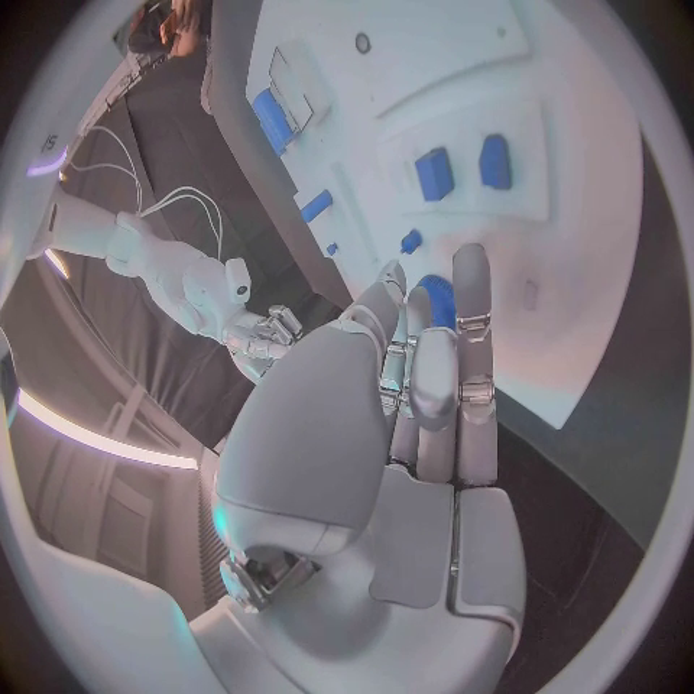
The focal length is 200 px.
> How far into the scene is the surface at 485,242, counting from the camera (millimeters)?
Depth: 106mm.
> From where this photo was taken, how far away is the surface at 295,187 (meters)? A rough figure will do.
It's 0.31m away.
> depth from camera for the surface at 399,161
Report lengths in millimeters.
Estimated at 116mm.
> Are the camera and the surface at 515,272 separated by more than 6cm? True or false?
True
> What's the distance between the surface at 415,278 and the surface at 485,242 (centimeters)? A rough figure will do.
Approximately 9cm.
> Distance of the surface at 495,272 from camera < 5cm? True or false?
False
